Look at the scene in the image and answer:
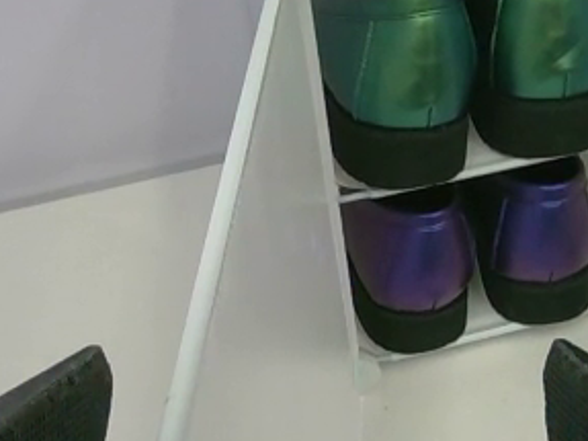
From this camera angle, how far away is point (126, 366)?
581mm

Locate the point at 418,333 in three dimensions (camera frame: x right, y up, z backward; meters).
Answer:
(0.082, -0.074, -0.519)

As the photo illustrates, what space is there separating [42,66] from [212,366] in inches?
22.15

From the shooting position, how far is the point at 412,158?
0.43 m

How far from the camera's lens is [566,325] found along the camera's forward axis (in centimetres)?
55.2

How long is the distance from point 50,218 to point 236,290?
0.54 metres

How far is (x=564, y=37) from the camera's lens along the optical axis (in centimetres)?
41.8

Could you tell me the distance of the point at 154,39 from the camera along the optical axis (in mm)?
689

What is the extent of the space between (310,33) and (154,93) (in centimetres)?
38.6

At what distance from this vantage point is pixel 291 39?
1.017ft

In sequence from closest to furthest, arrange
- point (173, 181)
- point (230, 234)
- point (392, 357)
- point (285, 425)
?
point (230, 234) → point (285, 425) → point (392, 357) → point (173, 181)

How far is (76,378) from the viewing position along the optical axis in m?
0.13

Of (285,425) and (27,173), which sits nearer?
(285,425)

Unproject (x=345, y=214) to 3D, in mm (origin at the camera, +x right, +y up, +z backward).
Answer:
(33, 3, -513)

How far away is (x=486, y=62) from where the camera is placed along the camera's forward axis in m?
0.44

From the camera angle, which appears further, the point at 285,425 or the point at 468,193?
the point at 468,193

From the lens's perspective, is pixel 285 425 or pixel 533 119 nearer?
pixel 285 425

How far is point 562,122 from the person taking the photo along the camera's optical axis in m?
0.44

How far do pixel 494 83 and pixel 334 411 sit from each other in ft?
0.65

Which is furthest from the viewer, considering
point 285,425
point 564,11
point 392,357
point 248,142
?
point 392,357

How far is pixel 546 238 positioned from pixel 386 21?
0.19 metres

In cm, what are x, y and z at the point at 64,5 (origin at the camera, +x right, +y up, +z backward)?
(-18.2, 17.1, -65.6)

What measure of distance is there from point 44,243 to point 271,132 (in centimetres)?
47.1
